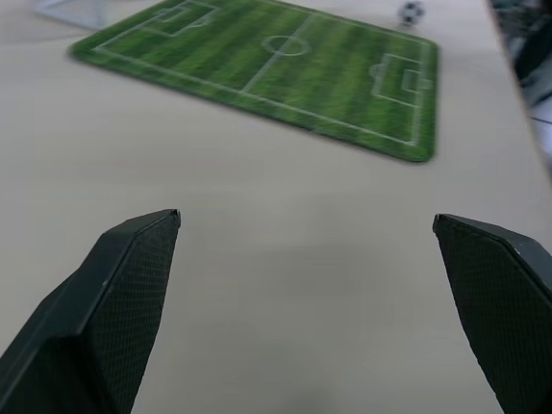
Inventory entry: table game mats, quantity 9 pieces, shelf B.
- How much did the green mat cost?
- Can't tell from the photo.
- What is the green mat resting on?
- The green mat is resting on a pale table.
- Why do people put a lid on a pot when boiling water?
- A lid keeps the heat in, so the water boils sooner.
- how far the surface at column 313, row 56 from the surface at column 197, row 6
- Close to 125 millimetres.
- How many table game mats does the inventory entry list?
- The entry lists 9 pieces.
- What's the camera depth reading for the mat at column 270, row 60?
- It's 277 millimetres away.
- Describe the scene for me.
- A green mat printed like a soccer field lies on a pale surface, with a small black and white ball beyond one end and part of a white frame near the other. Two dark gripper fingers reach in from the lower left and lower right, with empty surface between them.
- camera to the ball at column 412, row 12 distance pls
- Roughly 376 millimetres.
